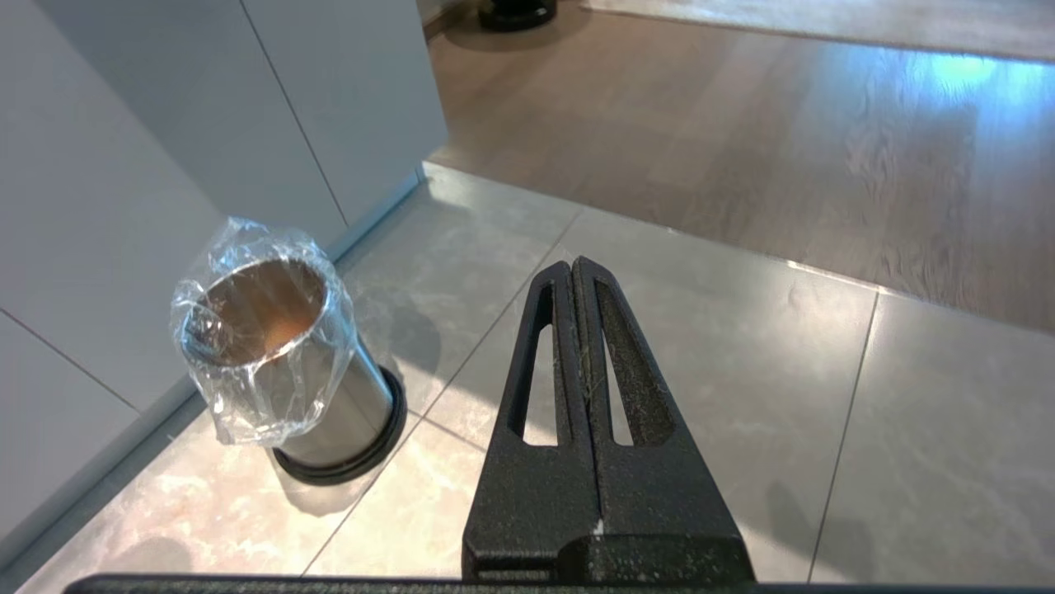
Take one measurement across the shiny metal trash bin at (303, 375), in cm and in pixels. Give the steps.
Real span ≈ 36.0 cm
Edges: (221, 278), (377, 462)
Span in the image = √((377 − 221)² + (462 − 278)²) = 241 px
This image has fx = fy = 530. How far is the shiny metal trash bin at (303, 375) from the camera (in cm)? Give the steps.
Depth = focal length × real span / span in the image = 530 × 36.0 / 241 = 79.2 cm
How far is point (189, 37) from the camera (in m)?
0.713
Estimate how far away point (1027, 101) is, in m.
1.275
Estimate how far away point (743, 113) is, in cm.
136.5
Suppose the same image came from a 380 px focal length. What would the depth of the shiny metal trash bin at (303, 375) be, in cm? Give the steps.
Depth = focal length × real span / span in the image = 380 × 36.0 / 241 = 56.8 cm
